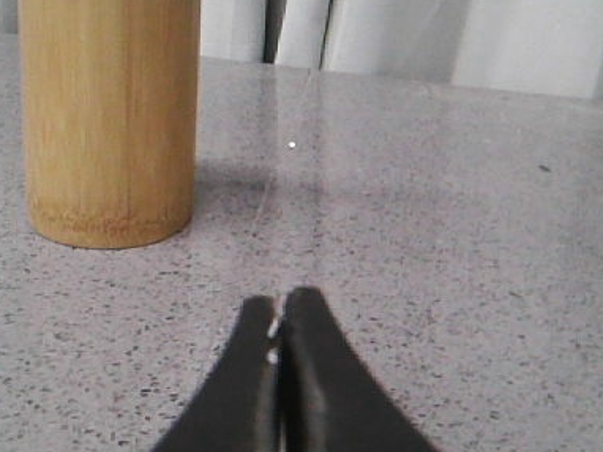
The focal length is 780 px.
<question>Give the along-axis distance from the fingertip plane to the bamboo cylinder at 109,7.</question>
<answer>8.1 inches</answer>
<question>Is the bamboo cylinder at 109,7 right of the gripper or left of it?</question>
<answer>left</answer>
